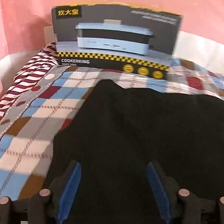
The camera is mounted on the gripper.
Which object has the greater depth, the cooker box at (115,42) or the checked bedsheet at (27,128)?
the cooker box
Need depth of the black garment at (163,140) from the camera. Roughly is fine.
approximately 21 cm
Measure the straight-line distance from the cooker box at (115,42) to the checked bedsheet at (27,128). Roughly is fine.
approximately 36 cm
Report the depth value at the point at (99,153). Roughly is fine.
approximately 19 cm
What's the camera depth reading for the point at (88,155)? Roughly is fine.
approximately 19 cm
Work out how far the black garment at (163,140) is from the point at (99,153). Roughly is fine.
approximately 10 cm
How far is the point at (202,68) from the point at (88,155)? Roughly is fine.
approximately 66 cm
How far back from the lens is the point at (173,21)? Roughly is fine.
approximately 35 cm
